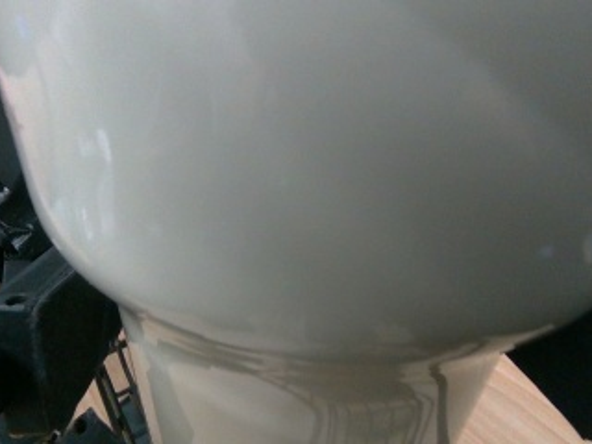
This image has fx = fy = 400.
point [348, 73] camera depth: 4.1 cm.
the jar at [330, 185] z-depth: 4.5 cm.
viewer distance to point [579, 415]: 7.0 cm.
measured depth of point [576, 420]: 7.1 cm.
